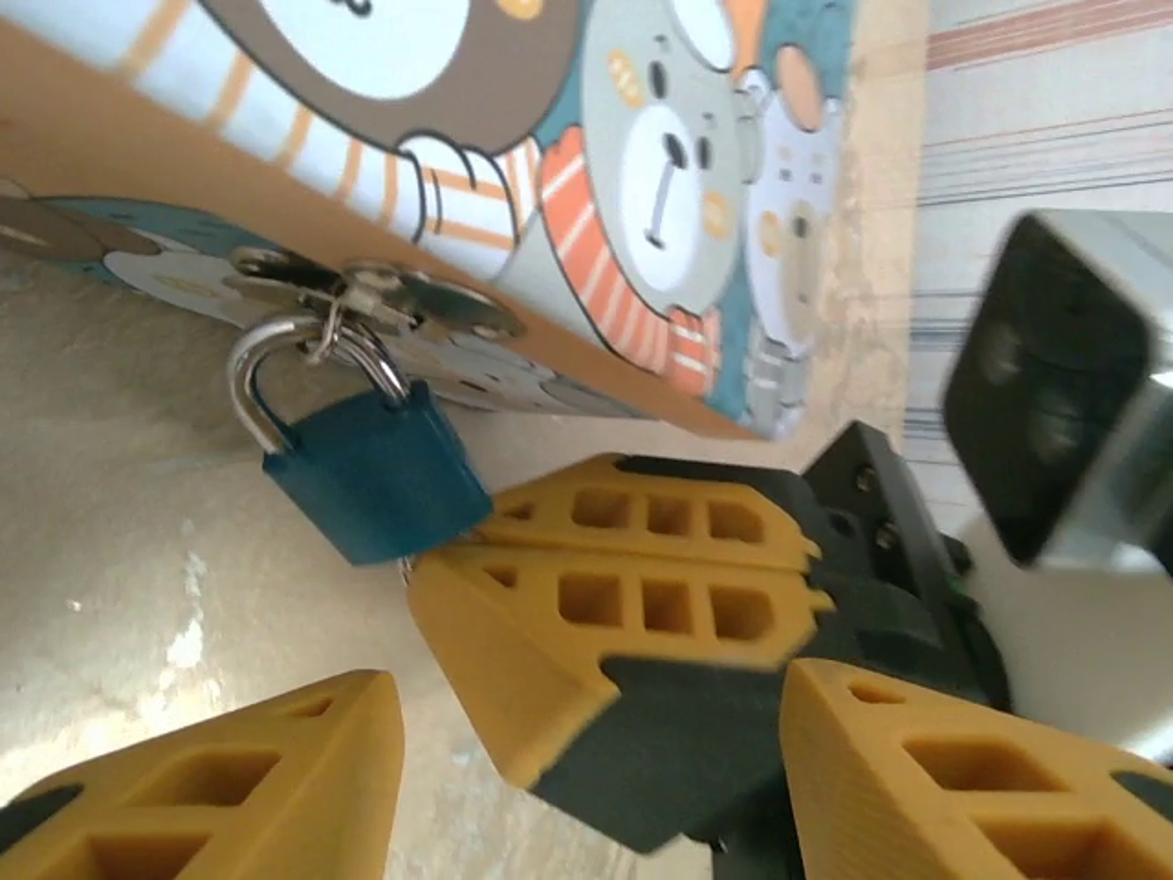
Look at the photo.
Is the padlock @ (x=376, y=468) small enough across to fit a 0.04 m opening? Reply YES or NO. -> YES
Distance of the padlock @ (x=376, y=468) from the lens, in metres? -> Seen from the camera, the padlock @ (x=376, y=468) lies at a depth of 0.097 m.
